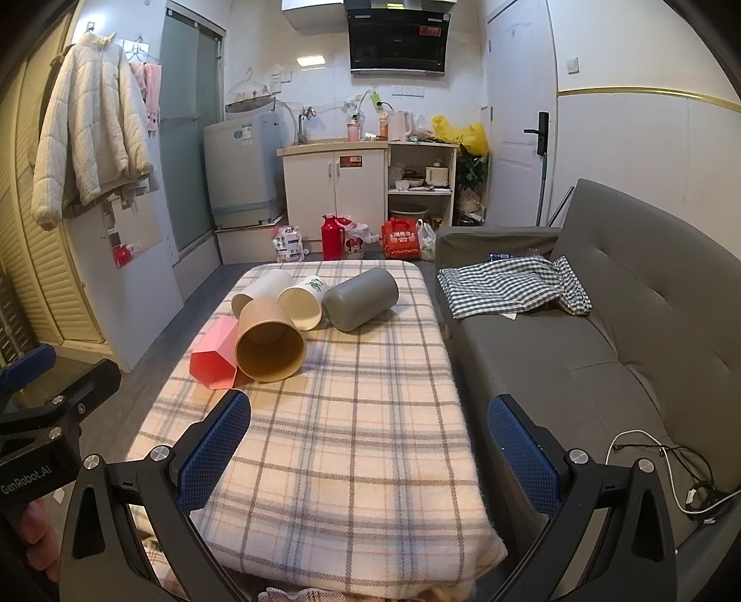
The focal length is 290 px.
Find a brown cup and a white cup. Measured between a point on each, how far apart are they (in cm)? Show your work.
Brown cup: at (271, 350), depth ~ 39.2 cm
White cup: at (302, 299), depth ~ 41.6 cm
Offset across the image ~ 8.4 cm
Depth offset = 41.6 - 39.2 = 2.4 cm
Distance = sqrt(offset across the image**2 + depth offset**2) = sqrt(8.4**2 + 2.4**2) = 8.7 cm
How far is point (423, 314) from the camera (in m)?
0.466
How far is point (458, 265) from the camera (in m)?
1.102
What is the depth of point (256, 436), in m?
0.273
